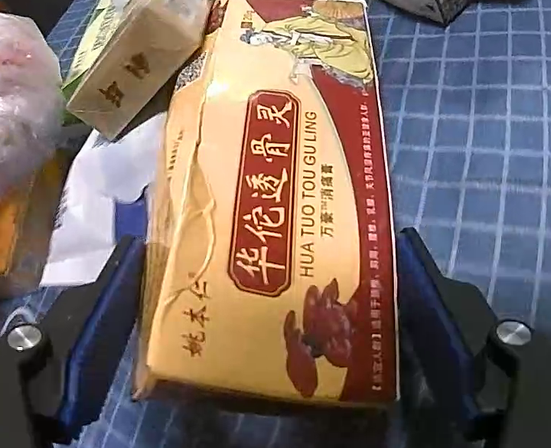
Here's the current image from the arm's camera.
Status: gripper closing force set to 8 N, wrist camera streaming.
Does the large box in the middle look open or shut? The large box looks shut.
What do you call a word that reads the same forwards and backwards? A palindrome
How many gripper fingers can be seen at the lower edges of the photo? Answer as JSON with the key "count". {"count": 2}
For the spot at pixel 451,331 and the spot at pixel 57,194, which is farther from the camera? The spot at pixel 57,194
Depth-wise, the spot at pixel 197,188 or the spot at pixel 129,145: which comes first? The spot at pixel 197,188
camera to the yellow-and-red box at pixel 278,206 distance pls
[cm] 11.2 centimetres
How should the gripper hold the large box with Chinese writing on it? Hold it gently by its two long sides, without squeezing hard enough to crush it.
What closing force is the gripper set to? The gripper closing force is set to 8 N.
